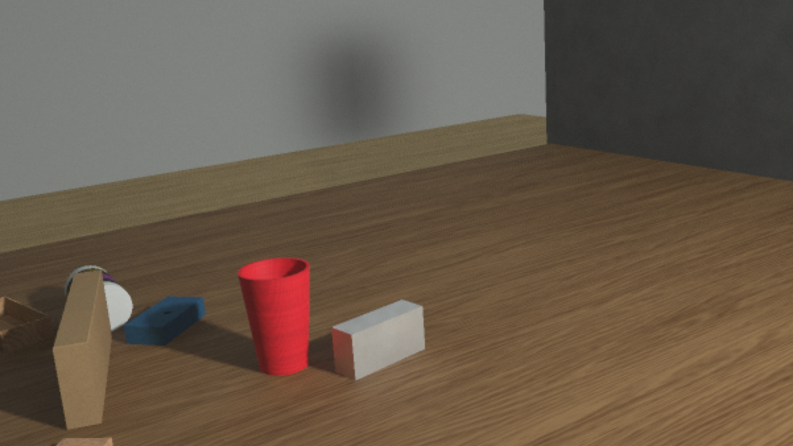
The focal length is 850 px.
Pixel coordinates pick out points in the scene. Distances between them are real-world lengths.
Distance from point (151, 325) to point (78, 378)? approximately 182 millimetres
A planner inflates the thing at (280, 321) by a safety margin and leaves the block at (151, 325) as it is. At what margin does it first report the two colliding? approximately 127 millimetres
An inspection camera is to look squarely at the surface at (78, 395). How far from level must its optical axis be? approximately 0 deg
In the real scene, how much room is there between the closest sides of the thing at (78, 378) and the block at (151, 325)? approximately 16 millimetres
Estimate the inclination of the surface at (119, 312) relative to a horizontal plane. approximately 90 deg
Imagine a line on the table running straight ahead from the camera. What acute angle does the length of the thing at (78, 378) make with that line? approximately 14 deg
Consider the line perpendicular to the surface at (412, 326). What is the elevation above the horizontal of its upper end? approximately 0 deg
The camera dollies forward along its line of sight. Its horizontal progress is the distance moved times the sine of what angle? approximately 75 deg
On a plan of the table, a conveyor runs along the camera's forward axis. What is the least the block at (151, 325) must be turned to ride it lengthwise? approximately 17 deg
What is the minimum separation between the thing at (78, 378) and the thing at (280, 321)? approximately 135 millimetres
